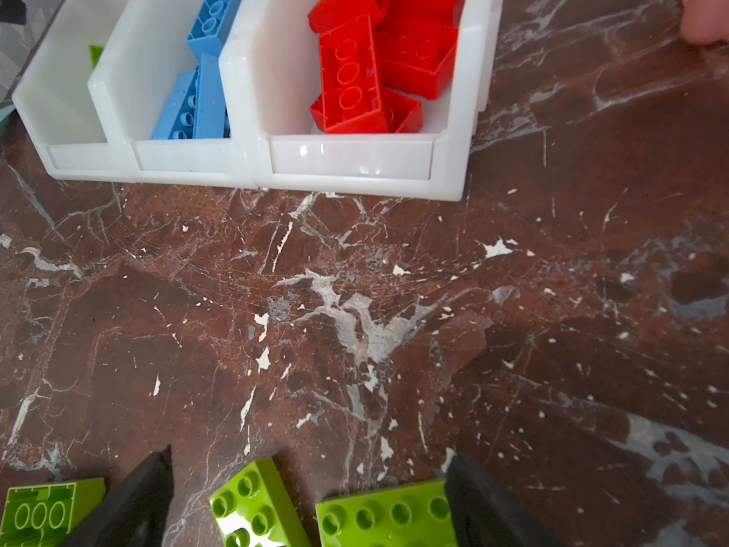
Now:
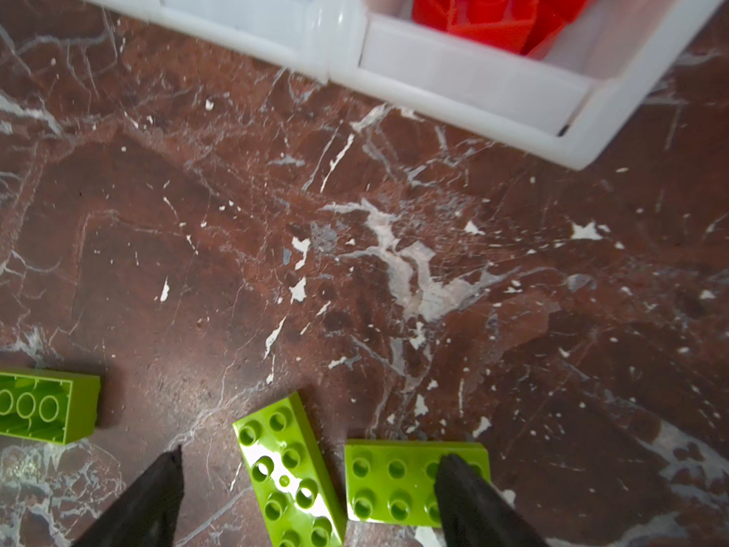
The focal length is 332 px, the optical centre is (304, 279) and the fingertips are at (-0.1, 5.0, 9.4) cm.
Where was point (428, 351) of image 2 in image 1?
[383, 391]
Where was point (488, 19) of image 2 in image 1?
[351, 117]
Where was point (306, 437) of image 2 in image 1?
[275, 500]
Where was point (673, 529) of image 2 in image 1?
[688, 542]
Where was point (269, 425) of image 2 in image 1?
[238, 492]
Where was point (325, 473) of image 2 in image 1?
[303, 540]
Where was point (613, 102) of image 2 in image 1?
[451, 145]
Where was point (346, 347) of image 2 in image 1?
[310, 404]
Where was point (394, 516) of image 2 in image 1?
out of view
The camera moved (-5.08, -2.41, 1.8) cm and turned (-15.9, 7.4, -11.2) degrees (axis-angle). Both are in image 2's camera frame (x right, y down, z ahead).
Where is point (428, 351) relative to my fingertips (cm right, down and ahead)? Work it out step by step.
In image 1: (383, 391)
Lens distortion: small
With the camera's turn undone = (383, 391) rotated by (15.9, -7.4, 11.2) degrees = (323, 302)
Disparity in x = 323 - 428 = -105 px
Pixels from centre = 323 - 304 = 19 px
Depth = (focal length · move right - pixels from centre · move ahead) / disparity = (332 · (-5.08) - 19 · 1.8) / (-105) = (-1686.56 - 34.2) / (-105) = -1720.76 / (-105) = 16.4 cm
Right of the camera ≈ 6.1 cm
Down from the camera ≈ 3.4 cm
From the fingertips = (right, down, depth) - fingertips = (6.1, 3.4, 16.4) - (-0.1, 5.0, 9.4) = (6.2, -1.6, 7.0) cm
Is that point where the fingertips would close? no
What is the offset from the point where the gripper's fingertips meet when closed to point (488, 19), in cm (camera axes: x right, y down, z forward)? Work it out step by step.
In image 1: (351, 117)
Lens distortion: small
With the camera's turn undone = (351, 117) rotated by (15.9, -7.4, 11.2) degrees = (359, -2)
Disparity in x = 359 - 488 = -129 px
Pixels from centre = 359 - 304 = 55 px
Depth = (focal length · move right - pixels from centre · move ahead) / disparity = (332 · (-5.08) - 55 · 1.8) / (-129) = (-1686.56 - 99) / (-129) = -1785.56 / (-129) = 13.8 cm
Right of the camera ≈ 7.6 cm
Down from the camera ≈ -10.1 cm
From the fingertips = (right, down, depth) - fingertips = (7.6, -10.1, 13.8) - (-0.1, 5.0, 9.4) = (7.7, -15.1, 4.4) cm
Is that point where the fingertips would close? no
